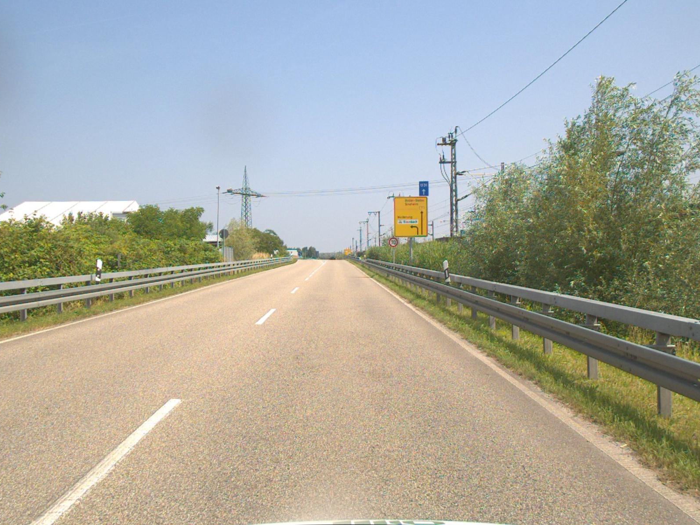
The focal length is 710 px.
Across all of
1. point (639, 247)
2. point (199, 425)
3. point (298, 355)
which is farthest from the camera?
point (639, 247)

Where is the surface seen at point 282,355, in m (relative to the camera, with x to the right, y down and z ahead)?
(-0.99, 1.30, 10.35)

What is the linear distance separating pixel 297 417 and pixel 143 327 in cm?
808

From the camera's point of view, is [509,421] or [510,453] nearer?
[510,453]

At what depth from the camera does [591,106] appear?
15.6 meters

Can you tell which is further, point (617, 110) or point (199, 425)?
point (617, 110)

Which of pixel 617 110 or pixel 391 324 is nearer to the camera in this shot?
pixel 391 324

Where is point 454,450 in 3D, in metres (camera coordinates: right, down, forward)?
(0.82, 1.41, 5.53)

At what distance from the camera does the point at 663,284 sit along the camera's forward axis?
42.4ft

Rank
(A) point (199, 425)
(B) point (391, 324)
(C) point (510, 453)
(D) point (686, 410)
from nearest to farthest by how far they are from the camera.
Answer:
(C) point (510, 453) → (A) point (199, 425) → (D) point (686, 410) → (B) point (391, 324)

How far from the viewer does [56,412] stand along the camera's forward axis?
6617 millimetres

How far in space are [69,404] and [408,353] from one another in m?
5.19

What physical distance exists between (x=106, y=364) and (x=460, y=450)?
219 inches

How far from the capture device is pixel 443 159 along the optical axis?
5891 cm

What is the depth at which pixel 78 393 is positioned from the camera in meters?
7.54

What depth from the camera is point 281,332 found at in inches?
511

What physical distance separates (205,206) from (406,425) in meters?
38.1

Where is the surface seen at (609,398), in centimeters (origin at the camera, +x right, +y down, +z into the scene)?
(250, 125, 682)

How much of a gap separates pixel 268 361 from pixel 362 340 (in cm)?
275

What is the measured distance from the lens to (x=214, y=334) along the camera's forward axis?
12837mm

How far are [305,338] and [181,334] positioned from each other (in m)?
2.27

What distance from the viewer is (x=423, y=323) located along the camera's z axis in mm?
14731

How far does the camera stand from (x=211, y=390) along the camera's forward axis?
306 inches
